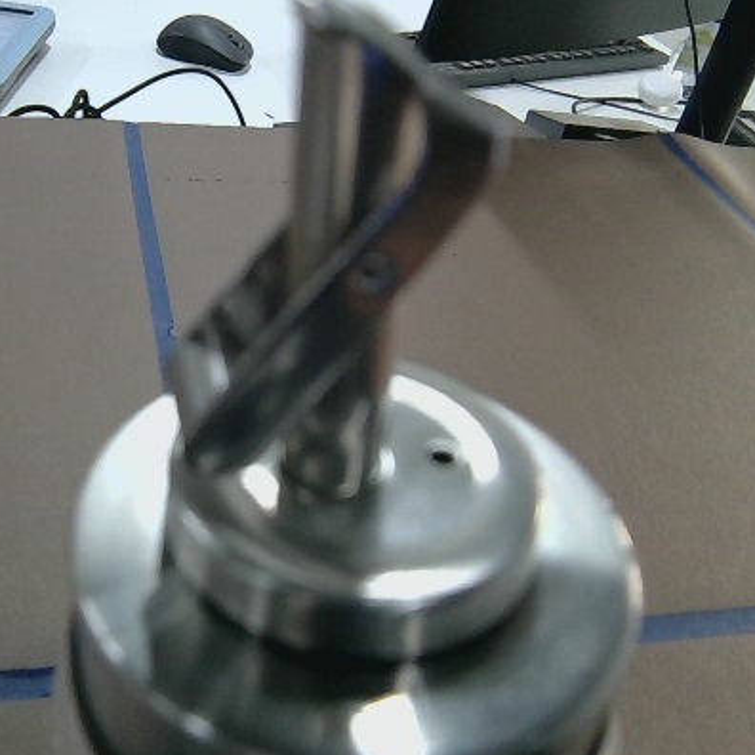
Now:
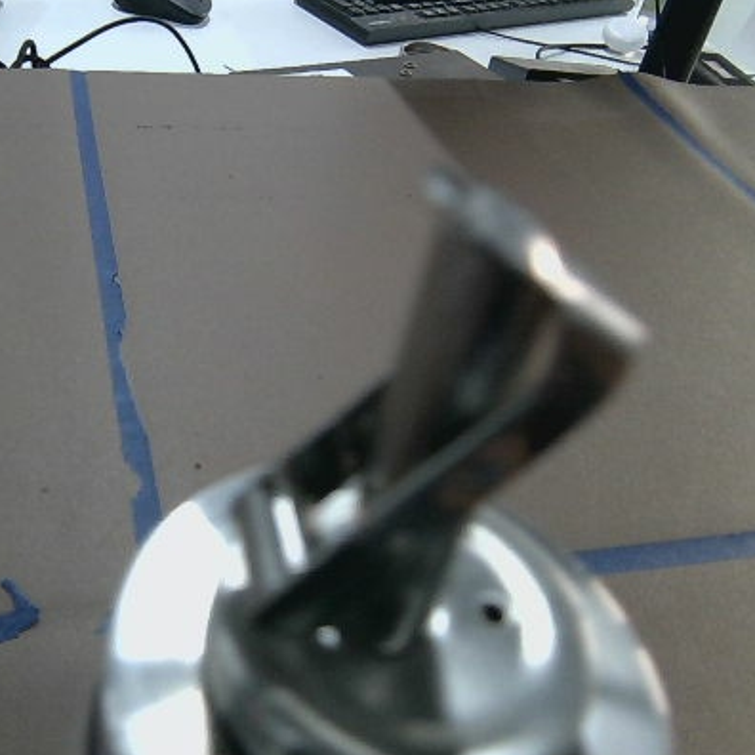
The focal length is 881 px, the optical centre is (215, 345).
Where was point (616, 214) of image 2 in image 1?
[658, 276]
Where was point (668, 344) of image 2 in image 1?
[711, 409]
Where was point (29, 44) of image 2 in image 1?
[82, 94]
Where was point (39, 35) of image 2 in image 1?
[87, 83]
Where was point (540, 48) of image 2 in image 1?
[576, 101]
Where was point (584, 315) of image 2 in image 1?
moved
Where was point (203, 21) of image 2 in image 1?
[244, 69]
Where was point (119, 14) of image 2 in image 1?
[165, 62]
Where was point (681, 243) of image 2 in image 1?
[723, 306]
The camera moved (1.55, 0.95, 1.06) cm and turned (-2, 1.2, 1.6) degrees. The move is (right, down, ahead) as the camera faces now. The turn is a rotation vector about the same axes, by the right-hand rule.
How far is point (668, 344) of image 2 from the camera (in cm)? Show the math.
Match in image 1: (711, 409)
Lens distortion: small
Corrected for the turn = (711, 409) rotated by (2, -1.2, -1.6) degrees = (687, 364)
Disparity in y = 364 - 344 = 20 px
Pixels from centre = 364 - 345 = 19 px
Depth = (focal length · move down - pixels from centre · move ahead) / disparity = (881 · 0.95 - 19 · 1.06) / 20 = (836.95 - 20.14) / 20 = 816.81 / 20 = 40.8 cm
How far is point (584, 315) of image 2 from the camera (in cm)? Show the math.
Match in image 1: it moved, so can't triangulate
Depth by eye ≈ 15.5 cm
